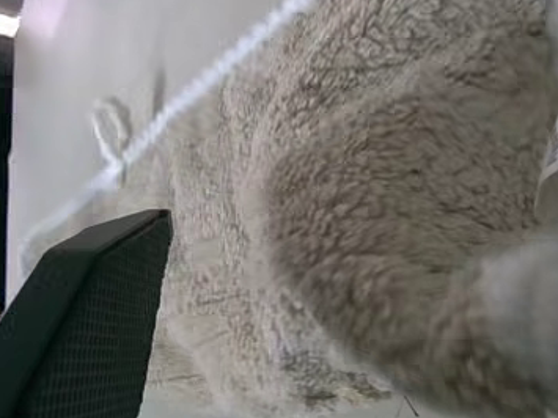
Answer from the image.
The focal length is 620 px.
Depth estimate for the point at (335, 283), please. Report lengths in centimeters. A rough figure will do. The point at (335, 283) is at a depth of 7 centimeters.
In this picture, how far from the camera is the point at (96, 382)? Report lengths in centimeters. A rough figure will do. Judging by eye, the point at (96, 382) is 7 centimeters from the camera.
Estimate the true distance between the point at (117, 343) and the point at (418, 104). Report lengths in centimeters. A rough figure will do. From the point at (117, 343) to the point at (418, 104) it is 5 centimeters.
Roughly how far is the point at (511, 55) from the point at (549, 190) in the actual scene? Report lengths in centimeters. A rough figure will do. The point at (511, 55) and the point at (549, 190) are 2 centimeters apart.
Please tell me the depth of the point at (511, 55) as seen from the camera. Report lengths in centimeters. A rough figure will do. Looking through the camera, the point at (511, 55) is about 8 centimeters away.
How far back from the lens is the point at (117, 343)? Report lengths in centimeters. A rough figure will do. The range from the camera to the point at (117, 343) is 8 centimeters.
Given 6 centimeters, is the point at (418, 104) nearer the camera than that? No.
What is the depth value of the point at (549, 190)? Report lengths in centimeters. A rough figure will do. The depth of the point at (549, 190) is 7 centimeters.
